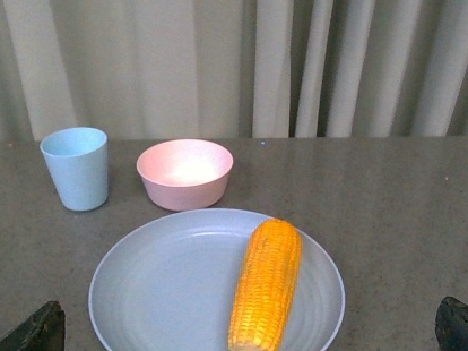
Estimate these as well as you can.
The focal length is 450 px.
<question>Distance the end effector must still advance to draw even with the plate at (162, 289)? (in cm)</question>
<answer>25.8 centimeters</answer>
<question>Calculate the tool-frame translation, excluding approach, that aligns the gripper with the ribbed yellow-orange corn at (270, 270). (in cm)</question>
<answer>4.2 centimeters right, then 16.7 centimeters down</answer>
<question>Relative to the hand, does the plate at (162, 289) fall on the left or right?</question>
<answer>left</answer>
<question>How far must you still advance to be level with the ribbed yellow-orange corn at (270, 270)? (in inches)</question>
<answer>9.1 inches</answer>
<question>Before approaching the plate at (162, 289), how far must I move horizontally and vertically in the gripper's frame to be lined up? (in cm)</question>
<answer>5.6 centimeters left, then 21.1 centimeters down</answer>
